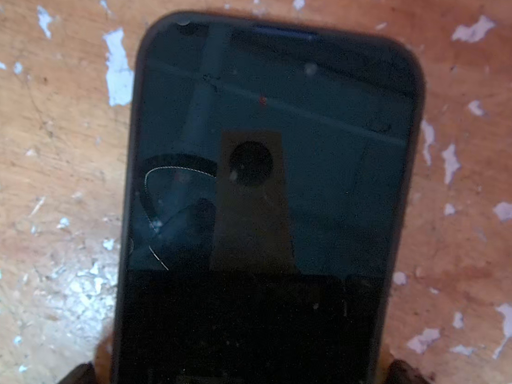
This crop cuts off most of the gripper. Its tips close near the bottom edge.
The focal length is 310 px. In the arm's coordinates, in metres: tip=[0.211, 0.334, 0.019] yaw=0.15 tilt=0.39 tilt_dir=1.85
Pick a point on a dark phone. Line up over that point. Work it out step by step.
Dark phone: pixel (264, 220)
Where the gripper would land: (238, 377)
Offset right in the image: about 0.008 m
Offset up in the image: about 0.046 m
Image right, in the arm's axes = (cos(yaw), sin(yaw)) = (cos(0.15), sin(0.15)) = (0.989, 0.149)
Image up, in the arm's axes = (-sin(yaw), cos(yaw)) = (-0.149, 0.989)
Move = offset right * image right + offset up * image up = 0.008 * (0.989, 0.149) + 0.046 * (-0.149, 0.989) = (0.001, 0.047) m
Goal = tip + move = (0.211, 0.334) + (0.001, 0.047) = (0.212, 0.381) m
Distance to move = sqrt(0.001^2 + 0.047^2) = 0.047 m
Lined up to begin with (within 0.02 m)? 0.047 >= 0.02, so no
